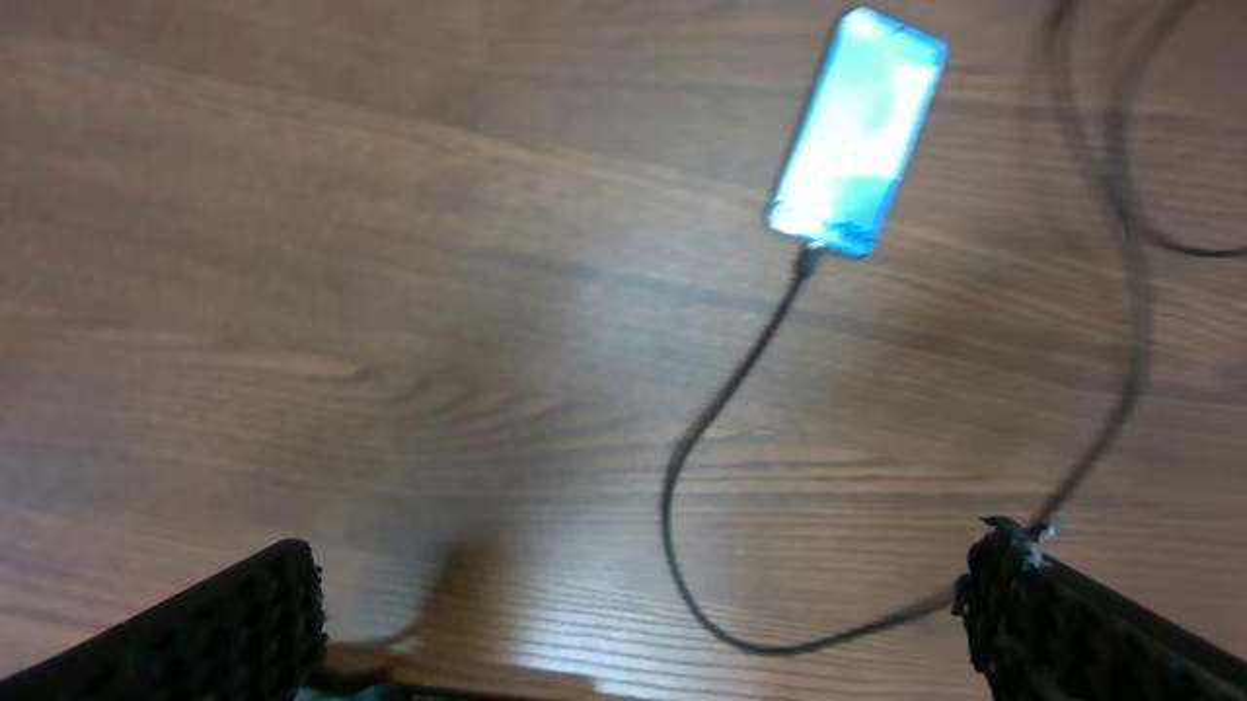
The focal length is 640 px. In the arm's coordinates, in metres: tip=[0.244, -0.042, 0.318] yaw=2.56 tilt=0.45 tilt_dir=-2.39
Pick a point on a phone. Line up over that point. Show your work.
Phone: at (885, 61)
Going straight down, the gripper lands at: (568, 391)
Offset right in the picture ≈ 0.211 m
Offset up in the picture ≈ 0.224 m
Picture right, in the arm's axes = (cos(yaw), sin(yaw)) = (cos(2.56), sin(2.56)) = (-0.836, 0.549)
Picture up, in the arm's axes = (-sin(yaw), cos(yaw)) = (-0.549, -0.836)
Move = offset right · picture right + offset up · picture up = 0.211 · (-0.836, 0.549) + 0.224 · (-0.549, -0.836) = (-0.299, -0.071) m
Target = tip + move = (0.244, -0.042) + (-0.299, -0.071) = (-0.055, -0.113) m
Length of the move = √((-0.299)² + (-0.071)²) = 0.307 m
Lined up already (within 0.02 m)? 0.307 ≥ 0.02, so no
